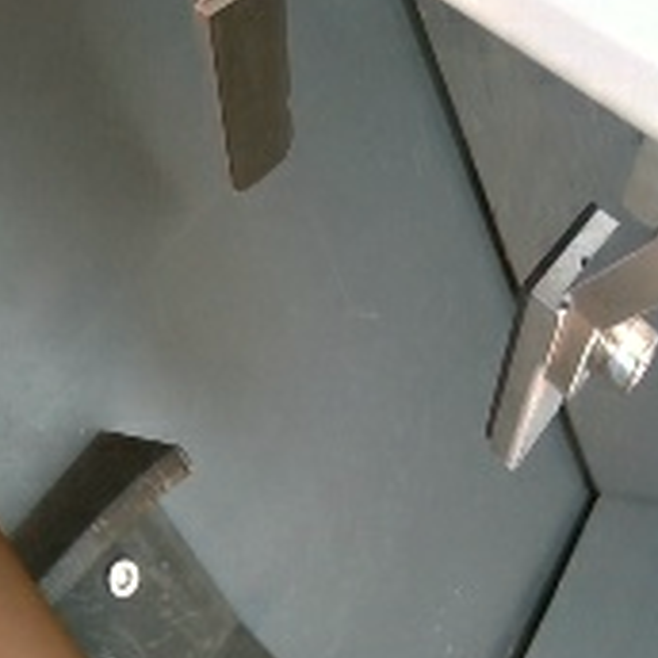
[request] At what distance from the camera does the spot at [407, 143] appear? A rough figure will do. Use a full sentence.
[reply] The distance between the lens and the spot at [407, 143] is 302mm.
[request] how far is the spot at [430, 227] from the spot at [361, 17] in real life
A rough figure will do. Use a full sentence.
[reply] The direct distance between the spot at [361, 17] and the spot at [430, 227] works out to 82mm.
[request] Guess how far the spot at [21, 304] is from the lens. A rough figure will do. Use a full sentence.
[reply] The estimated depth of the spot at [21, 304] from the camera is 200mm.
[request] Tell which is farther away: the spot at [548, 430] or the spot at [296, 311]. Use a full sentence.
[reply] Looking at the spot at [548, 430] and the spot at [296, 311], the one further back is the spot at [548, 430].
